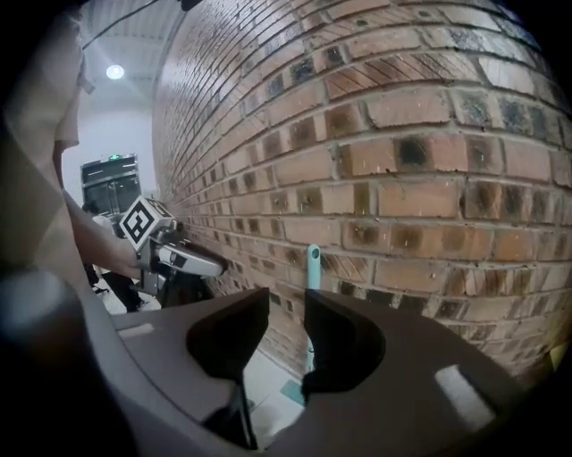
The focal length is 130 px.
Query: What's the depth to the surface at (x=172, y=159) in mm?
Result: 866
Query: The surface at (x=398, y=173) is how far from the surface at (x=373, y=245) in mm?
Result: 111
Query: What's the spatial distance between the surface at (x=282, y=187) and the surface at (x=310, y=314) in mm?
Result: 227
